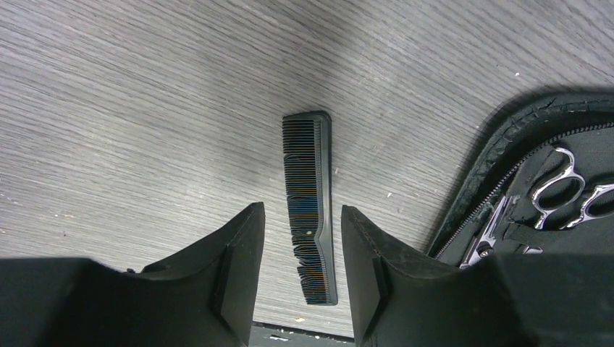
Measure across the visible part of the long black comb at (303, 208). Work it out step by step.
Real size ≈ 2.2 cm
Opposite edges: (288, 209), (331, 207)
Apparent size = sqrt((331 - 288)^2 + (209 - 207)^2) = 43 px
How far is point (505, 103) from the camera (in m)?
0.13
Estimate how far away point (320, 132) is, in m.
0.14
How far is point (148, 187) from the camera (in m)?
0.16
